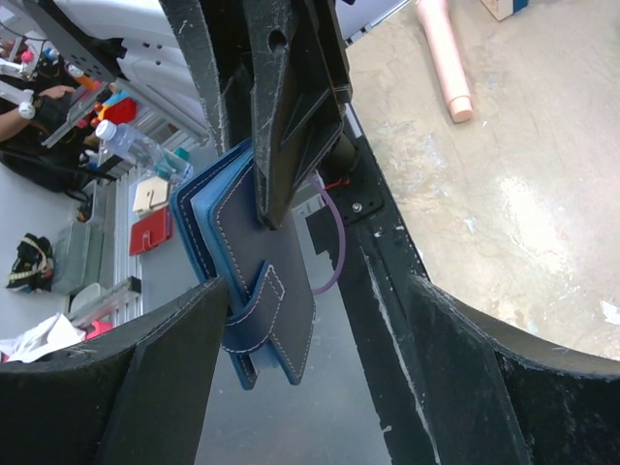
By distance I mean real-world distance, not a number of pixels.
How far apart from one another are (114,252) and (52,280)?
189.1 cm

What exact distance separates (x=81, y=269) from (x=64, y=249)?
0.590 feet

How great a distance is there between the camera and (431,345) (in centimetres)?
11.5

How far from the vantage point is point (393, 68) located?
58.7 centimetres

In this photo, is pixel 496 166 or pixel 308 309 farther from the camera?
pixel 496 166

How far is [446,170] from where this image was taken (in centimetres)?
48.3

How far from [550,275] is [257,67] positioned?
360mm

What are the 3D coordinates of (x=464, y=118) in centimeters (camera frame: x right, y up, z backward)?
(18.8, 15.3, -48.5)

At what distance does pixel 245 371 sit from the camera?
0.562 feet

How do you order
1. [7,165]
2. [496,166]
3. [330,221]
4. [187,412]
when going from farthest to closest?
[7,165], [330,221], [496,166], [187,412]

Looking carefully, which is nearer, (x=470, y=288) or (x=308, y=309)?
(x=308, y=309)

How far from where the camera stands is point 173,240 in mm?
723

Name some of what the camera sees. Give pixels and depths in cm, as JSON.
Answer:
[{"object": "card holder", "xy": [266, 291], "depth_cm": 16.4}]

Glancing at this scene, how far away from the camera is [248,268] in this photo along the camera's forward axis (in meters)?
0.15

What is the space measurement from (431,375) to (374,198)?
0.41 metres

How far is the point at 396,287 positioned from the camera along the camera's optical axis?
0.46m

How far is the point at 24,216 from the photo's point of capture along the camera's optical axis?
7.712 ft

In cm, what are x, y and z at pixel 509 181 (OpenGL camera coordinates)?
(22.1, 6.6, -43.7)
